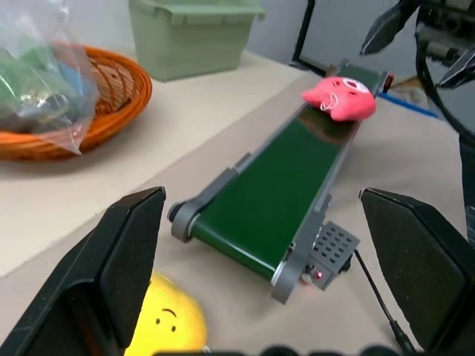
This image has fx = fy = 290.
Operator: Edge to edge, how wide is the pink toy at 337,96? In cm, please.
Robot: 8 cm
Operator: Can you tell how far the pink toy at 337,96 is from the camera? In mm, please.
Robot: 376 mm
